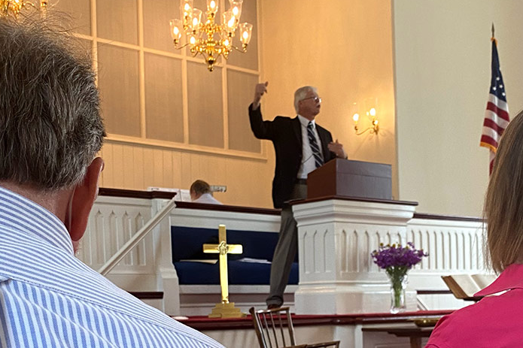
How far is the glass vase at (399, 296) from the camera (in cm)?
600.4
